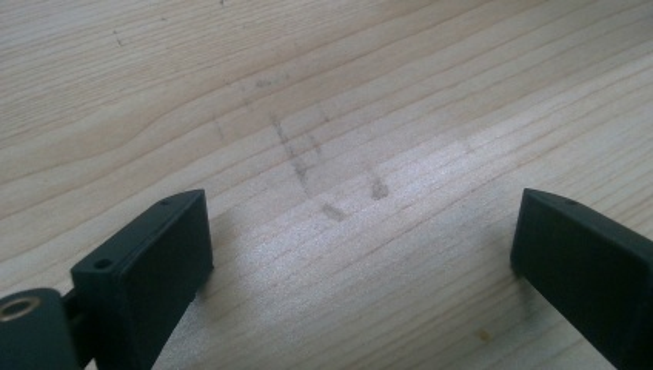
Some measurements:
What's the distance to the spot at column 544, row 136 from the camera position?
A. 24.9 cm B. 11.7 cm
B
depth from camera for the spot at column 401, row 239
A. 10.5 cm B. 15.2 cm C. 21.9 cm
A
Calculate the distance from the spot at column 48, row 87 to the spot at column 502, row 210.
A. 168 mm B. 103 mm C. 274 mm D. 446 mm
A
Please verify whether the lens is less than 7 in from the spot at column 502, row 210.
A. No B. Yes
B
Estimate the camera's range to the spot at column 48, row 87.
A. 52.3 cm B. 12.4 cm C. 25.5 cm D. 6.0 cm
B
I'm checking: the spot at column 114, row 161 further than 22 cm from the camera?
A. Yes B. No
B
